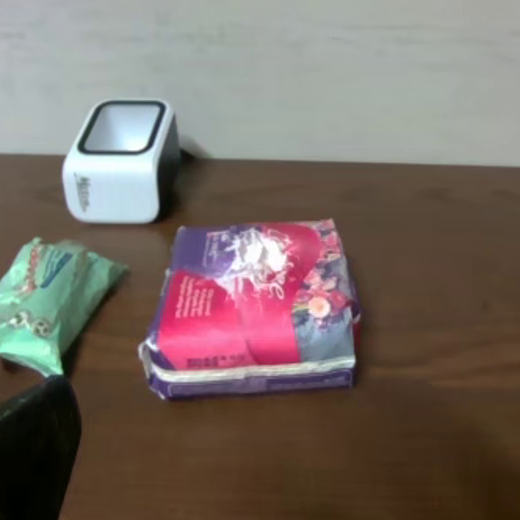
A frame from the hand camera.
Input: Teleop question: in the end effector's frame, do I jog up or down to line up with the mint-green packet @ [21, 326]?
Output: down
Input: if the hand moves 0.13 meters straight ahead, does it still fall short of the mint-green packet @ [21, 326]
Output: yes
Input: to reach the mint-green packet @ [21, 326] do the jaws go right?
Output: no
